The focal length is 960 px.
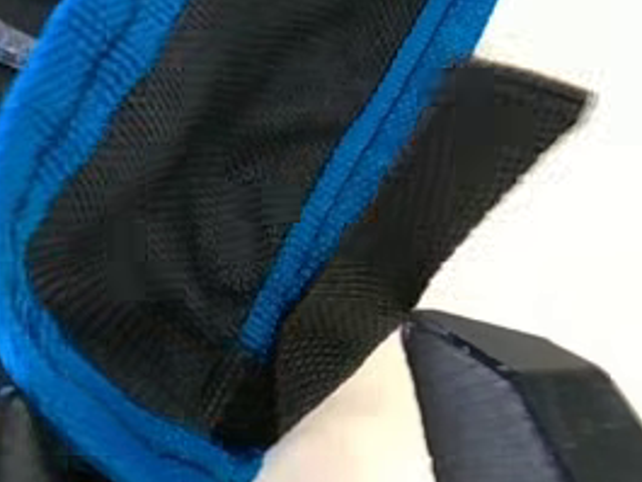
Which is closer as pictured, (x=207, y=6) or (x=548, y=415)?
(x=548, y=415)

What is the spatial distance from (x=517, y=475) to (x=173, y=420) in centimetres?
4.2

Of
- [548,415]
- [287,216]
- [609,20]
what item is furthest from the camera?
[609,20]

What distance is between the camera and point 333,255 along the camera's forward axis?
0.115m

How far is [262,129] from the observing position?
0.134m

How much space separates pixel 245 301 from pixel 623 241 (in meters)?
0.073

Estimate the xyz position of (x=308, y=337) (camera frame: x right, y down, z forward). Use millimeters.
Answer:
(-2, 12, 116)

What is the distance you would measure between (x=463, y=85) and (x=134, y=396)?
4.7 centimetres

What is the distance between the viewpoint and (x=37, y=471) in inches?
3.00

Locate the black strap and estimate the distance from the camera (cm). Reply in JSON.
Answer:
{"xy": [437, 153], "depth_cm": 10.1}

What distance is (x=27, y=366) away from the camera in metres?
0.087

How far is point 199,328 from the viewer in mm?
116

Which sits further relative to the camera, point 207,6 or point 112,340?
point 207,6

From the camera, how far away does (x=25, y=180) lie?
0.327 ft

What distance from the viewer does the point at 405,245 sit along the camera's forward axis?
10.9 centimetres

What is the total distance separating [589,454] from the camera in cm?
7.3

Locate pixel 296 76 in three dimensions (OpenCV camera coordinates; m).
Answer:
(-0.004, -0.024, 0.143)
